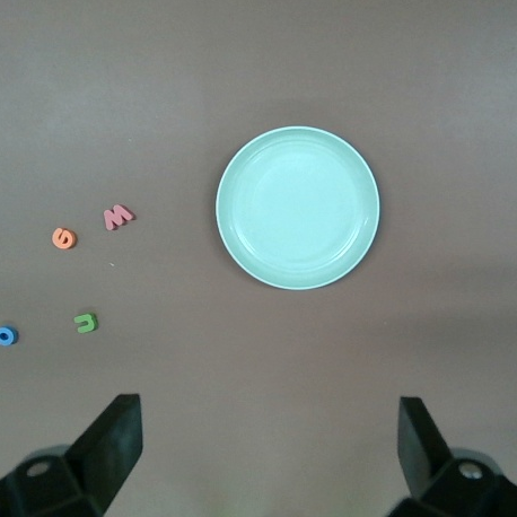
gap fingertips the blue plate at x=298, y=203 (centimeters): 40.4
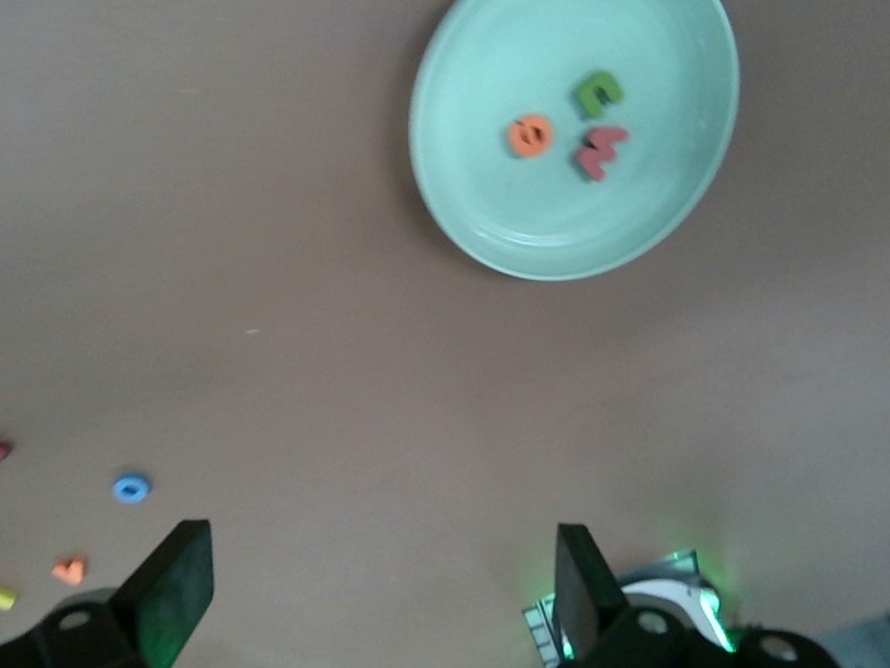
gap fingertips the blue plate at x=537, y=26 (centimeters): 29.7
